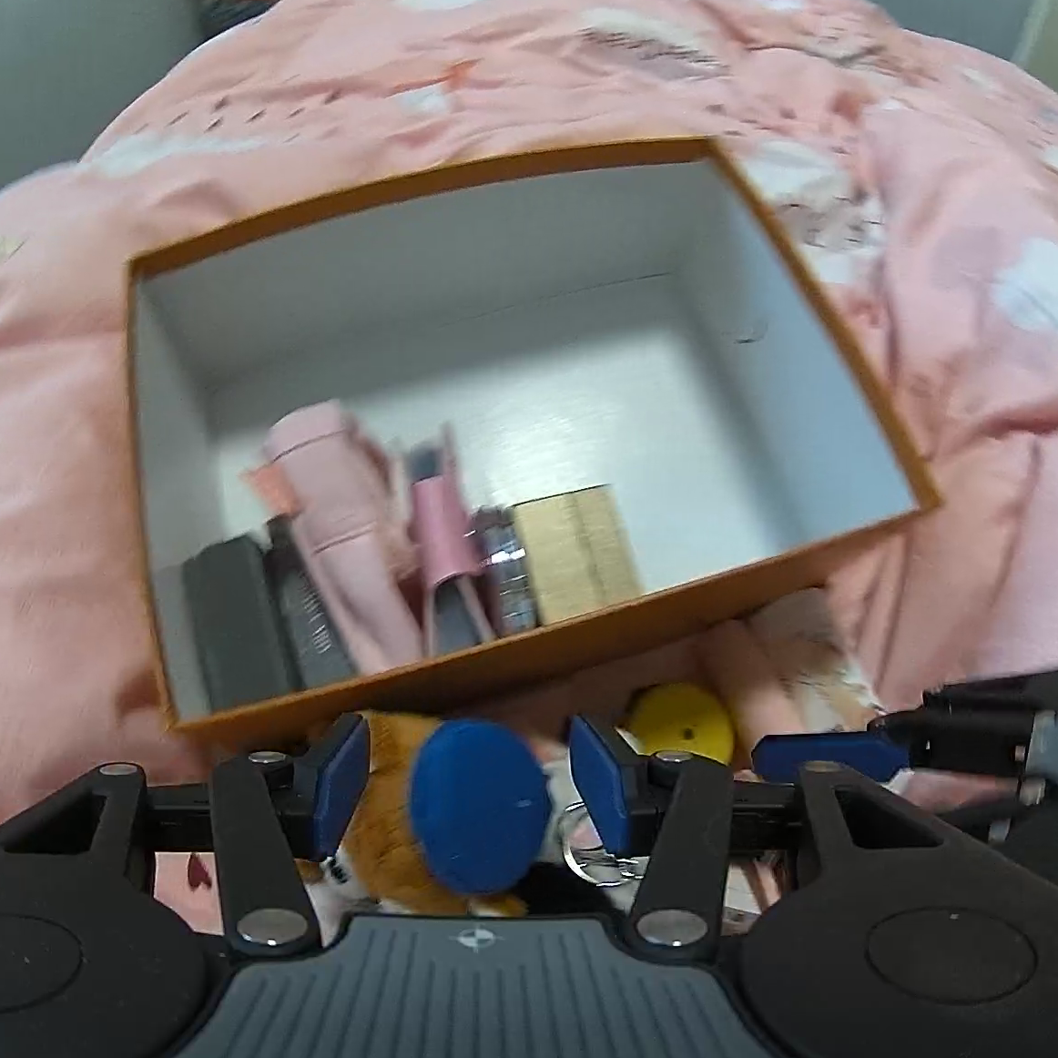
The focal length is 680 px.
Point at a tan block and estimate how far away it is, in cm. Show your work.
Pixel: (576, 552)
Endpoints: (526, 566), (627, 538)
Size in the image = sqrt((627 - 526)^2 + (566 - 538)^2) = 105 px
Real size ≈ 4.4 cm
Depth = focal length * real size / size in the image = 680 * 4.4 / 105 = 28.5 cm
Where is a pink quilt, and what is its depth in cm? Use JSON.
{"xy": [15, 542], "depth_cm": 21.8}
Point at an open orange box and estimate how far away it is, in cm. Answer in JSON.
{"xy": [808, 292], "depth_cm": 26.9}
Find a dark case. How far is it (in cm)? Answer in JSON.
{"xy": [234, 623], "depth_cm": 25.3}
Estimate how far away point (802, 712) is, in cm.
29.0
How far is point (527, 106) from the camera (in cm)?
49.9
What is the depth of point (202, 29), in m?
1.541
